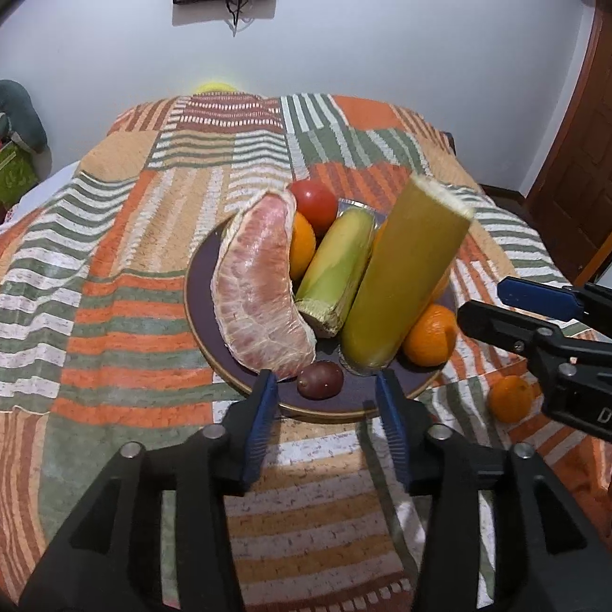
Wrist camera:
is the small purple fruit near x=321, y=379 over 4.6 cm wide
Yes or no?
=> no
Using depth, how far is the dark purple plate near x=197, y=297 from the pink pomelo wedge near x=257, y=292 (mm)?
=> approximately 52 mm
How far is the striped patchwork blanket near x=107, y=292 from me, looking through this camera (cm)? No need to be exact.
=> approximately 17 cm
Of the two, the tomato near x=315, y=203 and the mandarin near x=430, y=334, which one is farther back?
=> the tomato
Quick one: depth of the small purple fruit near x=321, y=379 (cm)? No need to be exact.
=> approximately 15 cm
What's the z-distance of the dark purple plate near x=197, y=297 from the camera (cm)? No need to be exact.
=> approximately 17 cm
